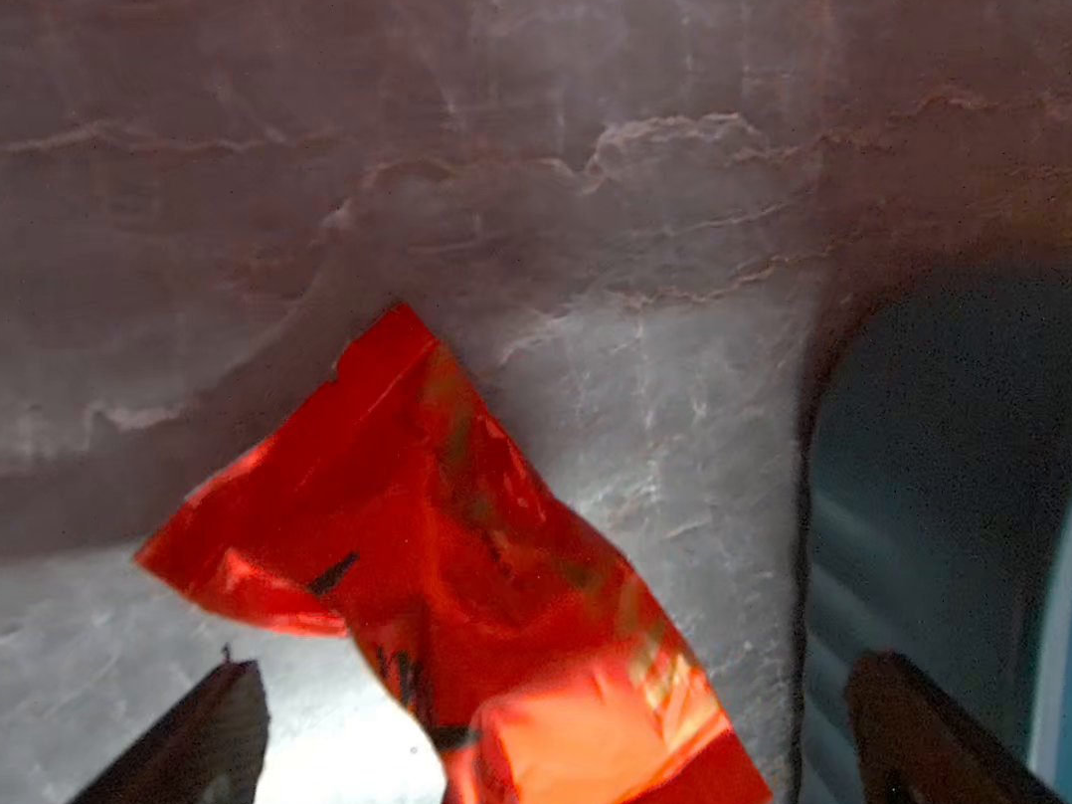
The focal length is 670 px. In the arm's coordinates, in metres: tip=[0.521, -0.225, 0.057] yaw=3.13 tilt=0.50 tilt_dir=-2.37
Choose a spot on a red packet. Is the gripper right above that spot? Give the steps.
Red packet: pixel (384, 524)
Spot straight below the gripper: (559, 690)
Error right in the picture ≈ -0.022 m
Error up in the picture ≈ 0.022 m
Picture right, in the arm's axes = (cos(yaw), sin(yaw)) = (cos(3.13), sin(3.13)) = (-1.000, 0.012)
Picture up, in the arm's axes = (-sin(yaw), cos(yaw)) = (-0.012, -1.000)
Move = error right · picture right + error up · picture up = -0.022 · (-1.000, 0.012) + 0.022 · (-0.012, -1.000) = (0.022, -0.022) m
Goal = tip + move = (0.521, -0.225) + (0.022, -0.022) = (0.543, -0.247) m
Distance to move = √(0.022² + (-0.022)²) = 0.031 m
Lined up (within 0.02 m)? 0.031 ≥ 0.02, so no
